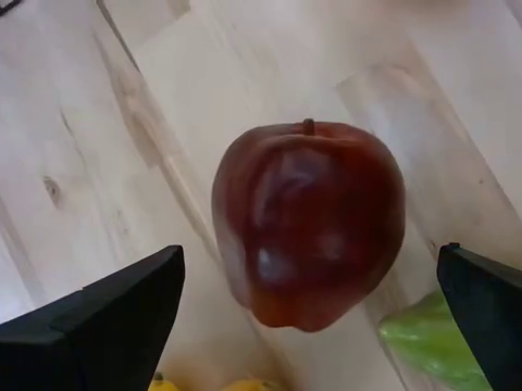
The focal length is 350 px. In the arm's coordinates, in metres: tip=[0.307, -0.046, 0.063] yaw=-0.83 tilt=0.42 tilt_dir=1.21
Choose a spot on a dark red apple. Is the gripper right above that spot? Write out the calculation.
Dark red apple: pixel (309, 206)
Spot straight below the gripper: (315, 258)
Offset right in the picture ~ -0.001 m
Offset up in the picture ~ 0.016 m
Picture right, in the arm's axes = (cos(yaw), sin(yaw)) = (cos(-0.83), sin(-0.83)) = (0.675, -0.738)
Picture up, in the arm's axes = (-sin(yaw), cos(yaw)) = (0.738, 0.675)
Move = offset right * picture right + offset up * picture up = -0.001 * (0.675, -0.738) + 0.016 * (0.738, 0.675) = (0.011, 0.012) m
Target = tip + move = (0.307, -0.046) + (0.011, 0.012) = (0.318, -0.034) m
Length of the move = sqrt(0.011**2 + 0.012**2) = 0.016 m
Lined up (within 0.02 m)? 0.016 < 0.02, so yes
